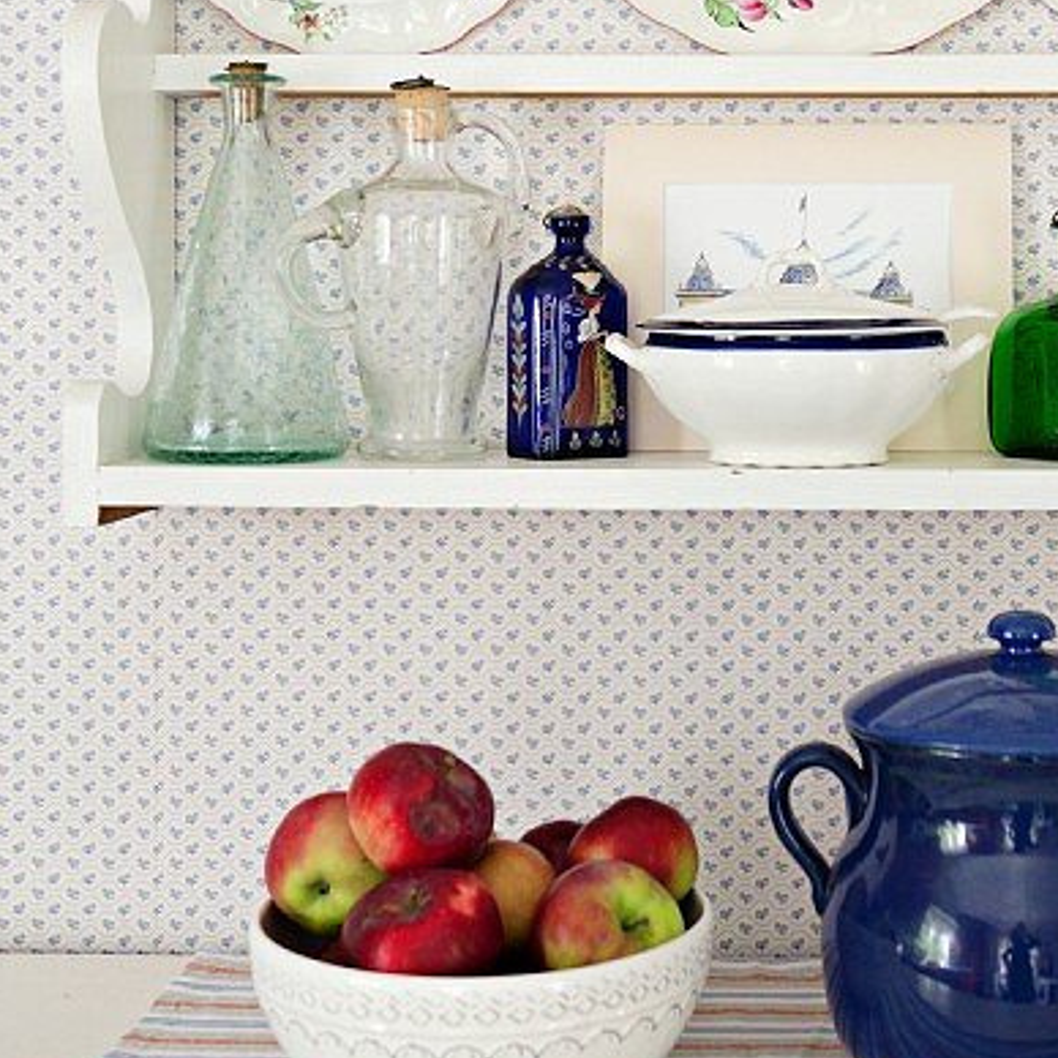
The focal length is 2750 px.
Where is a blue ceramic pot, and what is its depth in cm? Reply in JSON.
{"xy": [1018, 882], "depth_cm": 139.6}
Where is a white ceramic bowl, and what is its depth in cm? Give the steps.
Position in the image: (478, 1037)
Edges: (279, 1043), (683, 1026)
Size in pixels = √((683 - 279)² + (1043 - 1026)²) = 404 px
Real size ≈ 20.2 cm
Depth = focal length × real size / size in pixels = 2750 × 20.2 / 404 = 137.5 cm
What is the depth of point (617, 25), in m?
1.720
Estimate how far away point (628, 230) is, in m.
1.714
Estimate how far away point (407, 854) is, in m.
1.431
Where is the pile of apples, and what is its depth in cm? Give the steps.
Position in the image: (473, 879)
Edges: (265, 860), (691, 887)
Size in pixels = √((691 - 265)² + (887 - 860)²) = 427 px
Real size ≈ 22.3 cm
Depth = focal length × real size / size in pixels = 2750 × 22.3 / 427 = 143.6 cm
